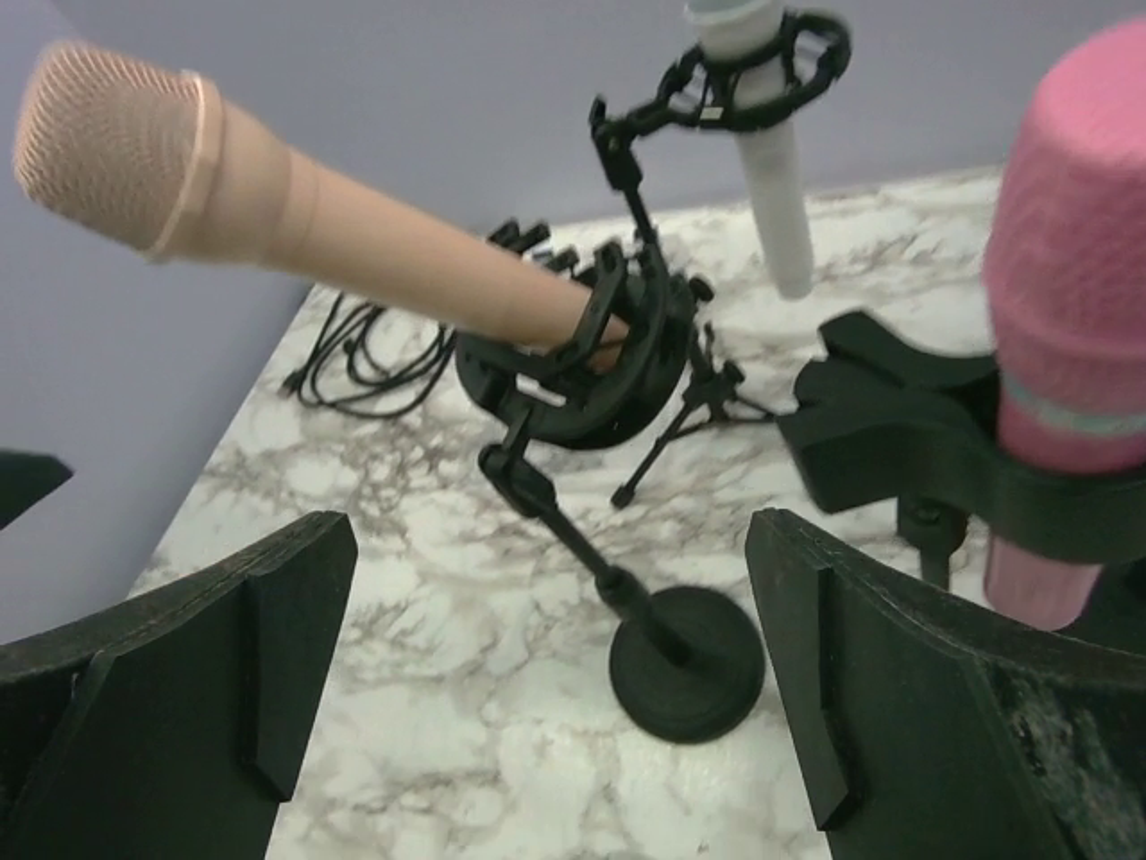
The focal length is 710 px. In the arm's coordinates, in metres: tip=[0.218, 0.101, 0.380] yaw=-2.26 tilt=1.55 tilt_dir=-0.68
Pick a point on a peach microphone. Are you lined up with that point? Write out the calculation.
Peach microphone: at (133, 147)
Going straight down, the gripper lands at: (806, 822)
Offset right in the image: about -0.072 m
Offset up in the image: about 0.077 m
Image right, in the arm's axes = (cos(yaw), sin(yaw)) = (cos(-2.26), sin(-2.26)) = (-0.636, -0.772)
Image up, in the arm's axes = (-sin(yaw), cos(yaw)) = (0.772, -0.636)
Move = offset right * image right + offset up * image up = -0.072 * (-0.636, -0.772) + 0.077 * (0.772, -0.636) = (0.105, 0.007) m
Target = tip + move = (0.218, 0.101) + (0.105, 0.007) = (0.323, 0.108) m
Distance to move = sqrt(0.105^2 + 0.007^2) = 0.105 m
Lined up (within 0.02 m)? 0.105 >= 0.02, so no
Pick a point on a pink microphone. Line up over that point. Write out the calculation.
Pink microphone: at (1064, 267)
Going straight down, the gripper lands at: (806, 822)
Offset right in the image: about 0.101 m
Offset up in the image: about 0.012 m
Image right, in the arm's axes = (cos(yaw), sin(yaw)) = (cos(-2.26), sin(-2.26)) = (-0.636, -0.772)
Image up, in the arm's axes = (-sin(yaw), cos(yaw)) = (0.772, -0.636)
Move = offset right * image right + offset up * image up = 0.101 * (-0.636, -0.772) + 0.012 * (0.772, -0.636) = (-0.055, -0.086) m
Target = tip + move = (0.218, 0.101) + (-0.055, -0.086) = (0.163, 0.015) m
Distance to move = sqrt((-0.055)^2 + (-0.086)^2) = 0.102 m
Lined up to begin with (within 0.02 m)? 0.102 >= 0.02, so no
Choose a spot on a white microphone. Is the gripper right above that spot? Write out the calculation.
White microphone: at (735, 27)
Going straight down, the gripper lands at: (806, 822)
Offset right in the image: about 0.076 m, after correcting for the viewing angle (in raw pixels, the point is left of the landing spot)
Offset up in the image: about 0.290 m
Image right, in the arm's axes = (cos(yaw), sin(yaw)) = (cos(-2.26), sin(-2.26)) = (-0.636, -0.772)
Image up, in the arm's axes = (-sin(yaw), cos(yaw)) = (0.772, -0.636)
Move = offset right * image right + offset up * image up = 0.076 * (-0.636, -0.772) + 0.290 * (0.772, -0.636) = (0.176, -0.243) m
Target = tip + move = (0.218, 0.101) + (0.176, -0.243) = (0.394, -0.142) m
Distance to move = sqrt(0.176^2 + (-0.243)^2) = 0.300 m
Lined up (within 0.02 m)? 0.300 >= 0.02, so no
